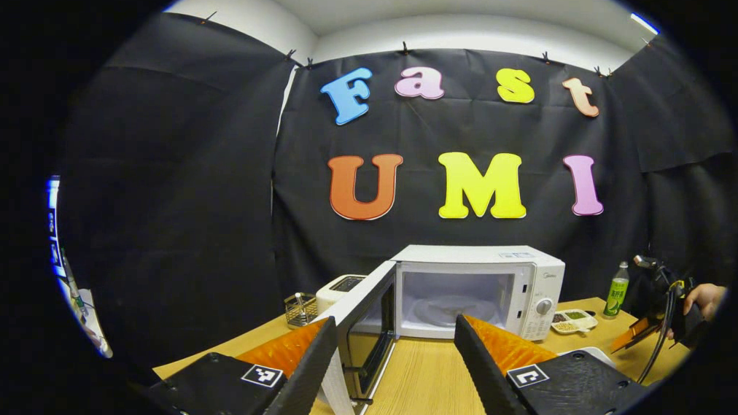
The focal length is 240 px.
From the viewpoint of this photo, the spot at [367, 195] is 91 cm away.
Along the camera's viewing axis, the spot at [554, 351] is 30 cm out.
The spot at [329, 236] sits 92 cm from the camera.
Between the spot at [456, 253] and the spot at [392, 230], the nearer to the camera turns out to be the spot at [456, 253].
